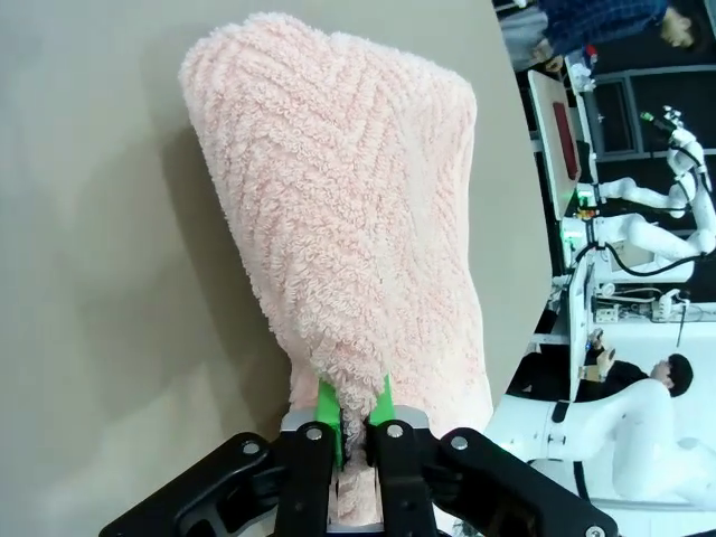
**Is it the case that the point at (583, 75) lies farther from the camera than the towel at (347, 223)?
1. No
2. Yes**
2.

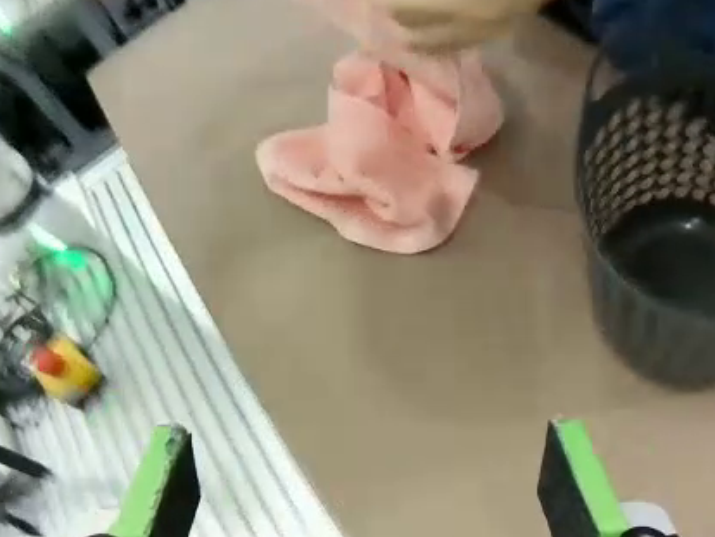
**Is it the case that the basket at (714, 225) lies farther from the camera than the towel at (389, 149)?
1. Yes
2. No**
2.

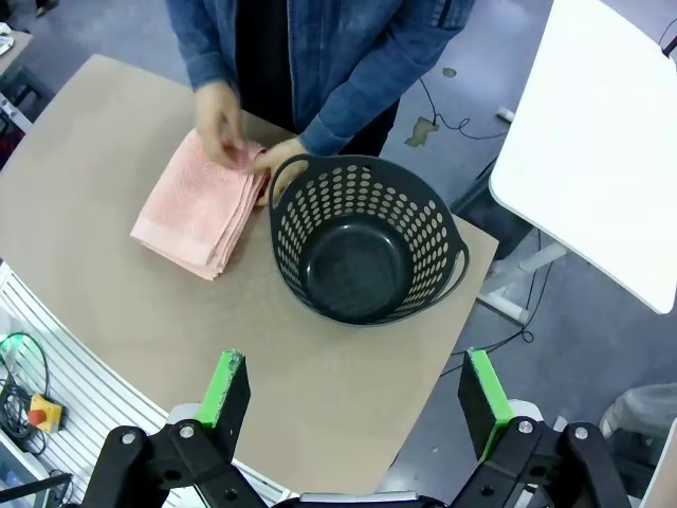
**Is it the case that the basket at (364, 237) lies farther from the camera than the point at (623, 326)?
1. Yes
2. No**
2.

